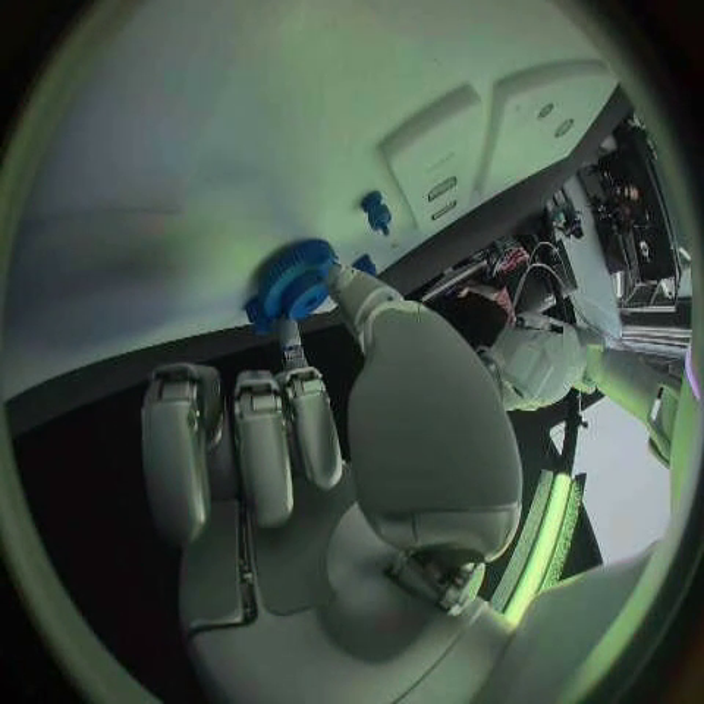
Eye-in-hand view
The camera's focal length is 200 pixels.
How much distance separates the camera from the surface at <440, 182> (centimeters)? 10.2 cm
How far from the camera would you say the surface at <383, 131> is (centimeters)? 6.3 cm
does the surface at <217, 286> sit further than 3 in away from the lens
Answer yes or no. yes
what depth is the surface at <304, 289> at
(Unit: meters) 0.125 m
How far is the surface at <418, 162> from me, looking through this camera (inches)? 3.1 in
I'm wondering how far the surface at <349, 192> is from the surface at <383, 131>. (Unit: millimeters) 35 mm
